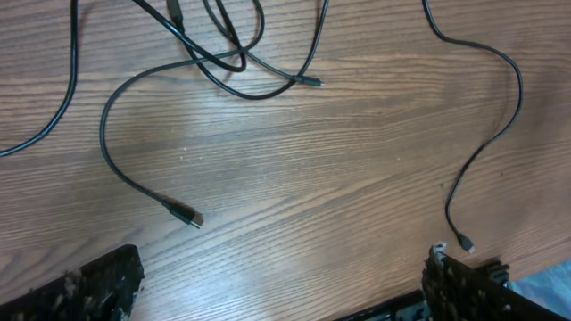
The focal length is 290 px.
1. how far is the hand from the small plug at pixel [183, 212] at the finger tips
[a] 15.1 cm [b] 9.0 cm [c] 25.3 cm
[c]
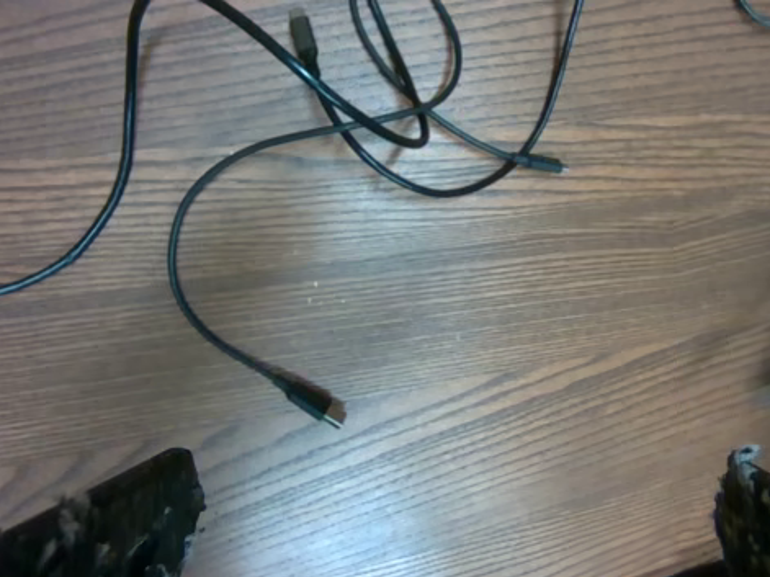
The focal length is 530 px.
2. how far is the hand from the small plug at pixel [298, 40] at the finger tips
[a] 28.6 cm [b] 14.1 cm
[a]
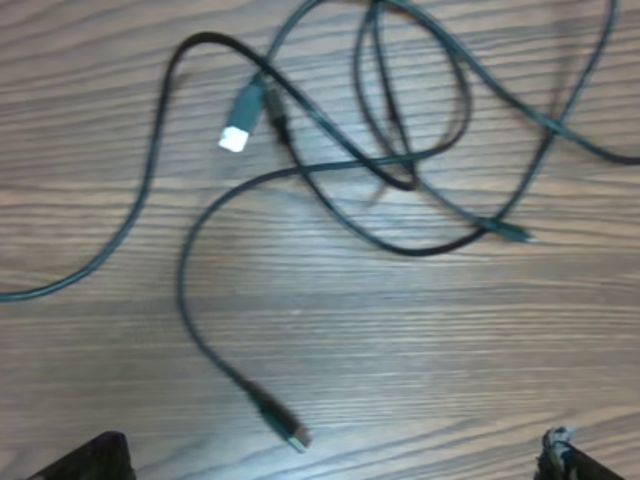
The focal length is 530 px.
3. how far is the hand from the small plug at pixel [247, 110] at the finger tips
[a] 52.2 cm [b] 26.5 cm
[b]
